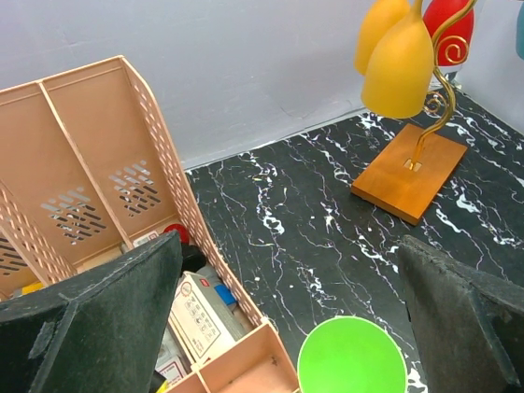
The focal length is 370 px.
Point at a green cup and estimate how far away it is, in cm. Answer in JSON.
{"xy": [351, 369], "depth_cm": 32.9}
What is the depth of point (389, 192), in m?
0.59
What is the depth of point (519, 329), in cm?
6.8
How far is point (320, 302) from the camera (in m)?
0.49
